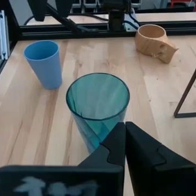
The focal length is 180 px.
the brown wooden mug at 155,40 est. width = 13.3 centimeters
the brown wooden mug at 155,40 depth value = 50.8 centimeters
